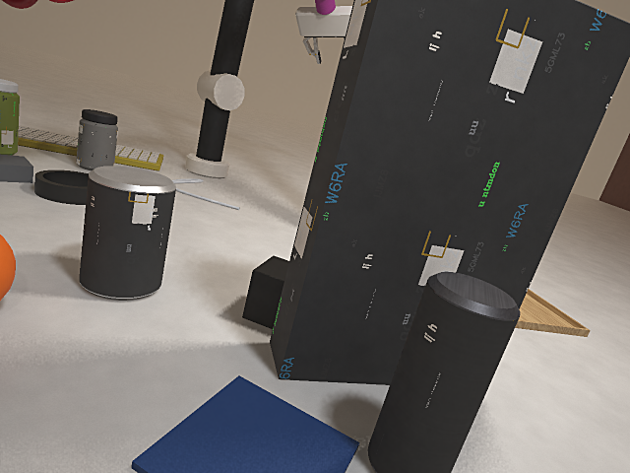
Operator: I want the one farther from the camera, the point at (x=544, y=246) or the tile @ (x=248, y=439).
A) the point at (x=544, y=246)
B) the tile @ (x=248, y=439)
Robot: A) the point at (x=544, y=246)
Operator: Is the separation between the can @ (x=442, y=374) and the camera under 50 cm?
A) Yes
B) No
Robot: A) Yes
Operator: quick q: the point at (x=284, y=419) farther from cam than the point at (x=435, y=411)?
A) Yes
B) No
Robot: A) Yes
Operator: Hey, which is nearer the camera, the point at (x=62, y=427) or the point at (x=95, y=283)?
A) the point at (x=62, y=427)
B) the point at (x=95, y=283)
Robot: A) the point at (x=62, y=427)
Operator: What distance separates the point at (x=507, y=128) from the camera?
A) 101.4 cm
B) 185.1 cm
C) 55.6 cm
D) 30.4 cm
Robot: D) 30.4 cm
Operator: Less than 16 cm from the camera: is that where the point at (x=466, y=73) is?
A) No
B) Yes
Robot: A) No
Operator: distance from the tile @ (x=248, y=439) to the can @ (x=442, y=374)?
A) 26.0 cm
B) 12.7 cm
Robot: B) 12.7 cm
